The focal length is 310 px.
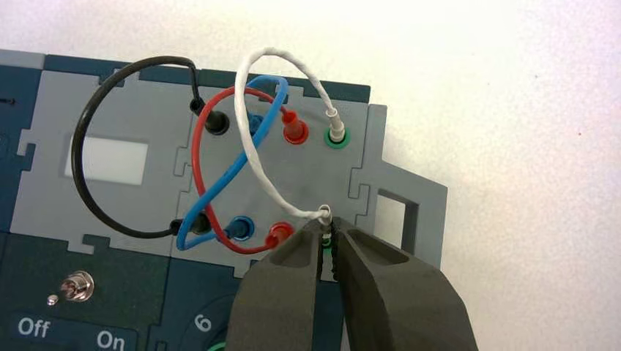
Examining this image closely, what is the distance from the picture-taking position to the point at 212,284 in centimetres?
16.9

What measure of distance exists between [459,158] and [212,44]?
0.231 metres

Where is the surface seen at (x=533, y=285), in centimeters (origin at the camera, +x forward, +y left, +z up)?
(23.8, -17.6, -8.4)

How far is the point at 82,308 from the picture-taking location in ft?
0.567

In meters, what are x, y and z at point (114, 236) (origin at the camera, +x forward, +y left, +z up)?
(0.175, 0.109, -0.034)

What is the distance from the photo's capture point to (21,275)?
0.177 m

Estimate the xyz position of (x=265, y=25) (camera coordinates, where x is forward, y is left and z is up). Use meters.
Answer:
(0.270, 0.035, 0.132)

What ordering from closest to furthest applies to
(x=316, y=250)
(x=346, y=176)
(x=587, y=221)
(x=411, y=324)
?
(x=411, y=324), (x=316, y=250), (x=346, y=176), (x=587, y=221)

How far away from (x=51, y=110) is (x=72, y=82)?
0.021 metres

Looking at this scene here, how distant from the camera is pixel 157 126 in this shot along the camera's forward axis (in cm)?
18.0

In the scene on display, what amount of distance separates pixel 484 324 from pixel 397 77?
208 millimetres

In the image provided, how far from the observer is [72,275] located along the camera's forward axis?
172mm

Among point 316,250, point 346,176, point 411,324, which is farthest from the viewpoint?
point 346,176

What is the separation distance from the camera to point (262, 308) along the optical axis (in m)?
0.070

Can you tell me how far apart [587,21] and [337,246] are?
292 millimetres

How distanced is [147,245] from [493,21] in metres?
0.305

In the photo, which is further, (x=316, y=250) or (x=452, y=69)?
(x=452, y=69)

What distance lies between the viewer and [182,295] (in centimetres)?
17.0

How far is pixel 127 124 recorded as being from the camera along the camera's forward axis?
0.181 m

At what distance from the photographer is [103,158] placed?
0.595 ft

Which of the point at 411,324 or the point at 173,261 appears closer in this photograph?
the point at 411,324

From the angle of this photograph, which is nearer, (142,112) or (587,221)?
(142,112)

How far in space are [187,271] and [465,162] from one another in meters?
0.218
